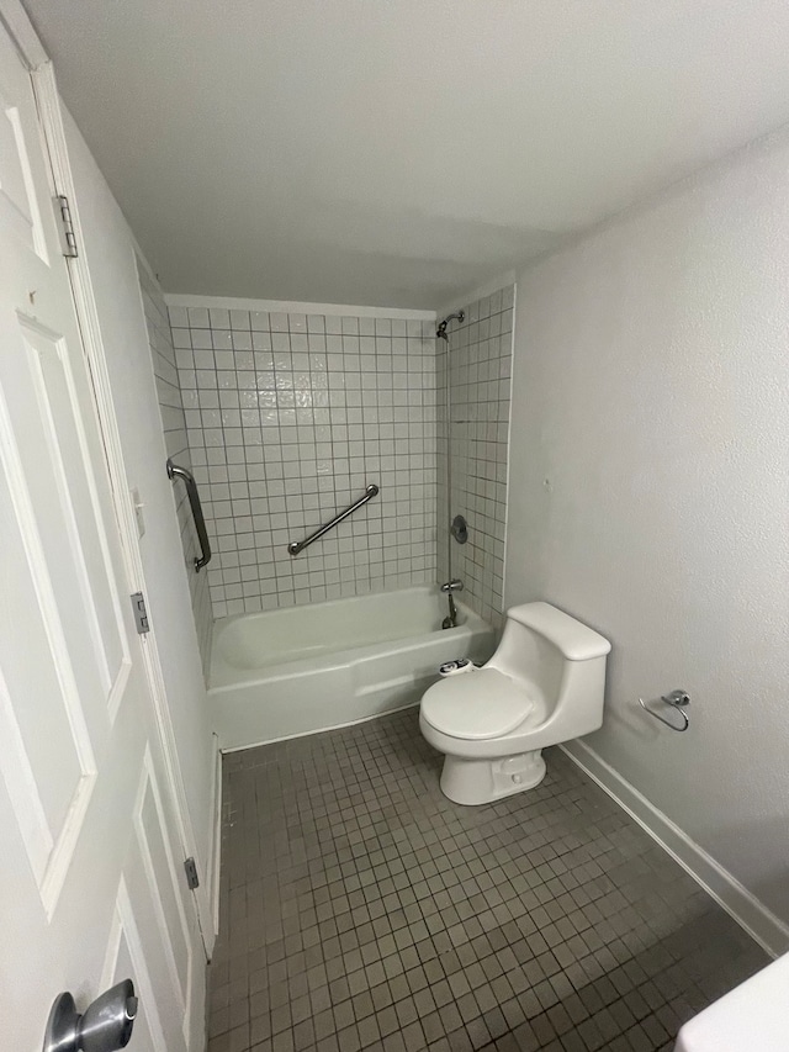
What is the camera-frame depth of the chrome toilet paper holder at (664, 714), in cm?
133.7
